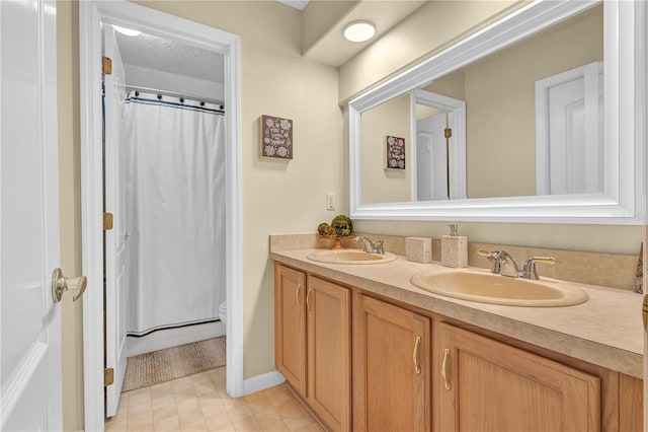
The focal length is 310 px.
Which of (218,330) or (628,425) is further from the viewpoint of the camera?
(218,330)

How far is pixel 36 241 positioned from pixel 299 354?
136 cm

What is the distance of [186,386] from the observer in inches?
77.1

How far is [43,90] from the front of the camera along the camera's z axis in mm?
600

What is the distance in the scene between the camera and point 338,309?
4.40ft

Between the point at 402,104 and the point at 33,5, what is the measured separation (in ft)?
5.29

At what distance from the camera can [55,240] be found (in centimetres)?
67

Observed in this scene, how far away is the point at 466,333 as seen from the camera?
2.73ft

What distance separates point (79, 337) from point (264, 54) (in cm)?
185

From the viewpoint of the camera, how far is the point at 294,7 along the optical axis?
2.09 m

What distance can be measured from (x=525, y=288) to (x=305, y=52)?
1.86m

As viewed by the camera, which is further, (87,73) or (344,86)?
(344,86)

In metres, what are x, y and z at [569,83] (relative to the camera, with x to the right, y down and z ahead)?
(0.87, -0.47, 1.11)

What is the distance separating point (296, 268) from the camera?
171 cm

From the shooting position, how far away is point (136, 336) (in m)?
2.46

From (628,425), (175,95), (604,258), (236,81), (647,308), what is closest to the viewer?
(647,308)

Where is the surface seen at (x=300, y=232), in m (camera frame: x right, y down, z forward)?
(-0.16, 0.11, 2.09)

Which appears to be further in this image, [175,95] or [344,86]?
[175,95]

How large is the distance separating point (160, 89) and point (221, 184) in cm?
96

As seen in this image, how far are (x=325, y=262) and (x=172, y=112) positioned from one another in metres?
2.04

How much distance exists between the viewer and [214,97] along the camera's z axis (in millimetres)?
3002

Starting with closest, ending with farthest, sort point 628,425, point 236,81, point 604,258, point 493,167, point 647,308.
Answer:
point 647,308 < point 628,425 < point 604,258 < point 493,167 < point 236,81

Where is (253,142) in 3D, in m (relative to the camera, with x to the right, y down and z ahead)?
(-0.43, -0.45, 1.92)
